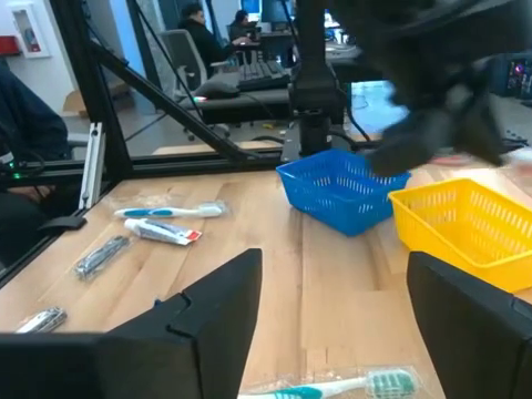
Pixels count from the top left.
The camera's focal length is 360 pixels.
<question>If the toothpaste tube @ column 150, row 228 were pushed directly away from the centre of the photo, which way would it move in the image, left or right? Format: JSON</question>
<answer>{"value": "left"}</answer>
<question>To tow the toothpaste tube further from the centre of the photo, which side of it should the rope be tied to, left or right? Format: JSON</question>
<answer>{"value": "left"}</answer>
